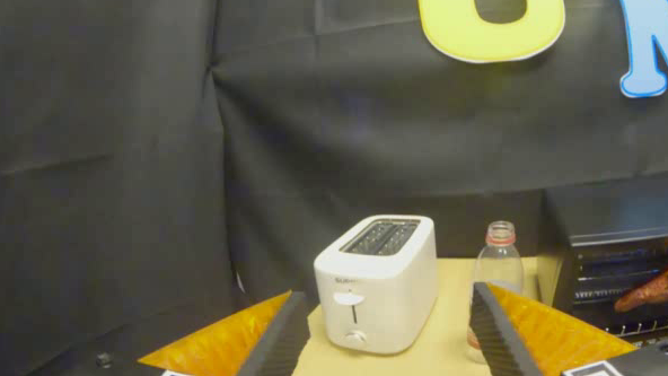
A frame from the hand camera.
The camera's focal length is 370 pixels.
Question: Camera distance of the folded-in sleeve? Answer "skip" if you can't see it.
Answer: skip

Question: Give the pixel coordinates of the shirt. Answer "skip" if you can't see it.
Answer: skip

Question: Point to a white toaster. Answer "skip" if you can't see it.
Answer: <376, 281>

